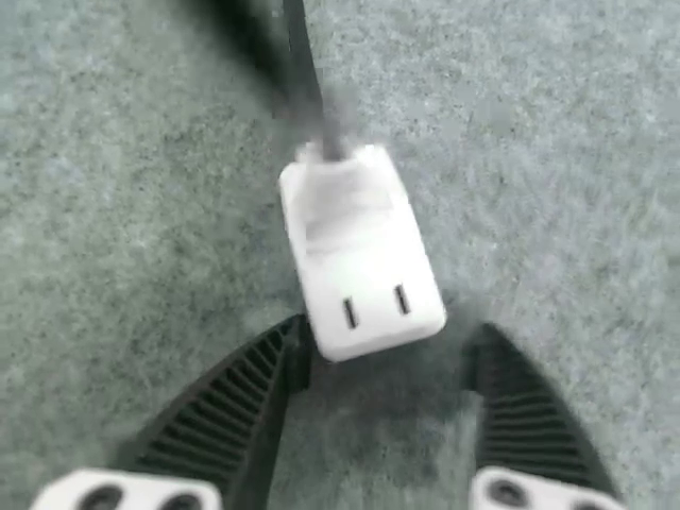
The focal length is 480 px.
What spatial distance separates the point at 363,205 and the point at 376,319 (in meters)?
0.027

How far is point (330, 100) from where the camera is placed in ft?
0.480

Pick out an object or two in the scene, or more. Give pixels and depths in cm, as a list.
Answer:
- corded socket (361,256): 11.1 cm

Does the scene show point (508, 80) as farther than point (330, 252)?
Yes

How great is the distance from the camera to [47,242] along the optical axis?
0.409ft

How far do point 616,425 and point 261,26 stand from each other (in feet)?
0.501

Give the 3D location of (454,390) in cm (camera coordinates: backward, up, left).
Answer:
(-12.6, -3.7, -3.1)

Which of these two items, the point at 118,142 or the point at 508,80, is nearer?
the point at 118,142

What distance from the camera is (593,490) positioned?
0.247ft

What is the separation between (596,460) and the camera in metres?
0.080

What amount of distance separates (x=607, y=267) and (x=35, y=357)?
0.507 feet

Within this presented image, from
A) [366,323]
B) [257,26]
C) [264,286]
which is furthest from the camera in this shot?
[257,26]

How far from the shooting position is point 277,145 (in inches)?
5.48

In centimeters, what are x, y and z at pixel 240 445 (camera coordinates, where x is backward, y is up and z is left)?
(-8.6, -3.5, 1.7)

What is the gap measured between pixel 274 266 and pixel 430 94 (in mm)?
74

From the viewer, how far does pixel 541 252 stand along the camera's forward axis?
0.140 m

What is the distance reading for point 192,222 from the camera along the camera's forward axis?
130 mm

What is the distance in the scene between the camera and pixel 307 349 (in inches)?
4.58
